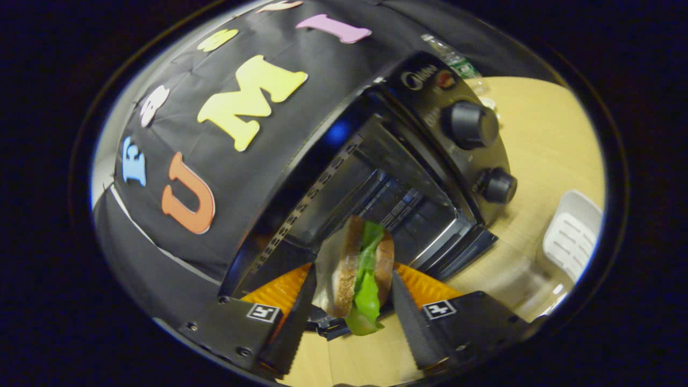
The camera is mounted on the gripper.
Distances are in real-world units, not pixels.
What's the spatial distance between point (x=312, y=117) and point (x=356, y=277)? No need to be exact.
49cm
How distant is point (x=321, y=116) from point (x=309, y=278)? No need to be exact.
49cm
Is point (x=350, y=143) at less than 5cm from the camera?
No
Need to know if point (x=309, y=278) is further from the camera than point (x=217, y=116).
No
Which is further off, point (x=356, y=277) or point (x=312, y=117)?
Point (x=312, y=117)
